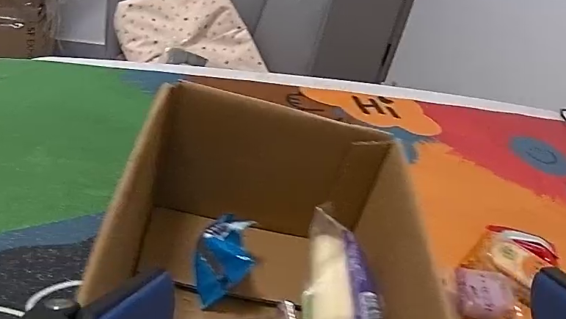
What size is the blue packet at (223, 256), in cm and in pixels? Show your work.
True size ≈ 4.9 cm
Endpoints: (221, 215), (226, 298)
Size in the image = √((226 - 221)² + (298 - 215)²) = 83 px
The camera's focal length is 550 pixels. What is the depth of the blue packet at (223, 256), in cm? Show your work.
Depth = focal length · true size / size in the image = 550 · 4.9 / 83 = 32.5 cm
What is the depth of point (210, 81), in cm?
56.8
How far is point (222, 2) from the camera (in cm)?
105.6
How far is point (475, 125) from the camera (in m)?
0.673
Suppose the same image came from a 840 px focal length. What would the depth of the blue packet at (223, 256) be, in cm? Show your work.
Depth = focal length · true size / size in the image = 840 · 4.9 / 83 = 49.6 cm
